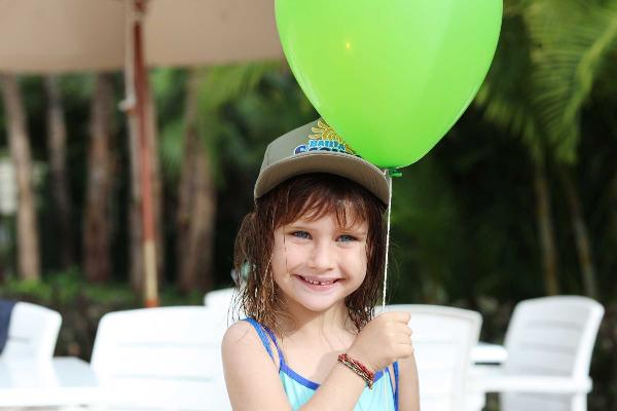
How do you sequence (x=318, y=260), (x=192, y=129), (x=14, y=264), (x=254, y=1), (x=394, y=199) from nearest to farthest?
(x=318, y=260), (x=254, y=1), (x=394, y=199), (x=192, y=129), (x=14, y=264)

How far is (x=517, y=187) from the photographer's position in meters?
7.45

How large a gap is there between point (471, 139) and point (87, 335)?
3.07 metres

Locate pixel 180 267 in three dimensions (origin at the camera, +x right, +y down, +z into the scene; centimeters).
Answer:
(-184, 89, 1495)

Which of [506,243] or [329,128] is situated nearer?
[329,128]

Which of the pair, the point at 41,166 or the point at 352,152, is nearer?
the point at 352,152

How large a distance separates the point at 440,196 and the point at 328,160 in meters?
5.56

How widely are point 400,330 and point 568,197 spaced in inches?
209

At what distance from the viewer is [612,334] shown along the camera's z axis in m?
5.68

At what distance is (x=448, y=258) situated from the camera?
24.5ft

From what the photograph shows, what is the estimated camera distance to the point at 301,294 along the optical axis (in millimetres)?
1900

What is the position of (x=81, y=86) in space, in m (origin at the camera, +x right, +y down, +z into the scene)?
(-3.67, -1.92, 16.86)

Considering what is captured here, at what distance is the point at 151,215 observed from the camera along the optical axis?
15.7 feet

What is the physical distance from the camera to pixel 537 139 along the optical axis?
6352 mm

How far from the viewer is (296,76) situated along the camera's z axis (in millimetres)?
2082

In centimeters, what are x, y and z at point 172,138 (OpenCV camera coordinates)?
(-195, -96, 1490)

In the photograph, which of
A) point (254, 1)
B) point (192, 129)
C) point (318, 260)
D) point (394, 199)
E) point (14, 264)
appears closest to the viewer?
point (318, 260)

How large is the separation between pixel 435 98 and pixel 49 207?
18046mm

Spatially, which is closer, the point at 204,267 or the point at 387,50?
the point at 387,50

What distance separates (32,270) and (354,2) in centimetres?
1437

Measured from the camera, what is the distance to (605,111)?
6828 mm

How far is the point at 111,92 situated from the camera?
14.0 meters

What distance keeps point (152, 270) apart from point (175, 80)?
35.2 ft
